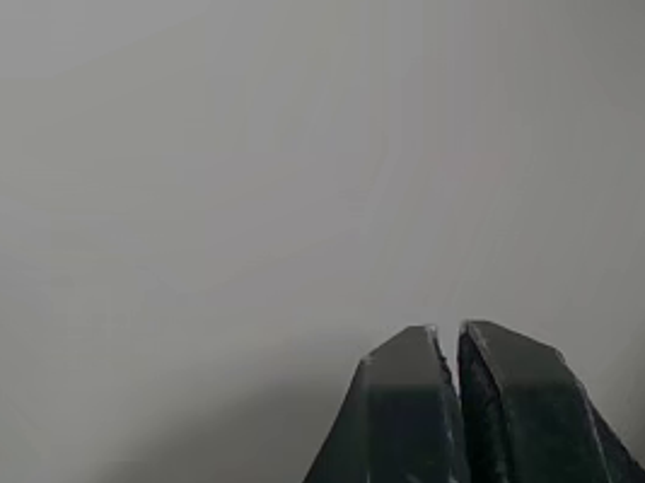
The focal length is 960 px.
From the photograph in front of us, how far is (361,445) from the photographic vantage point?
2.85 inches

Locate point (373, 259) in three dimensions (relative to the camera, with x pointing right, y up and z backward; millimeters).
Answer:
(6, -2, -120)

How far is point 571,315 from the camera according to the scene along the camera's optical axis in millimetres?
117

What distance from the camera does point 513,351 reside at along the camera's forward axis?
0.083 meters

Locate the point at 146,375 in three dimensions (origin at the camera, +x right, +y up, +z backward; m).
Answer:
(-0.021, -0.016, -0.113)

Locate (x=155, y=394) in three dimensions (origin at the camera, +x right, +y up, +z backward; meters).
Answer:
(-0.019, -0.018, -0.112)

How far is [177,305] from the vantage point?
11.7 cm

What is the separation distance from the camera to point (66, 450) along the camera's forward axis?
0.359 ft

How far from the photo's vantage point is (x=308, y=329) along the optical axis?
4.55 inches

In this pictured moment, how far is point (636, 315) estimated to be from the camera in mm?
117

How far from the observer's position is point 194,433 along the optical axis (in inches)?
4.32

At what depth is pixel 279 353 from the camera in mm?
114
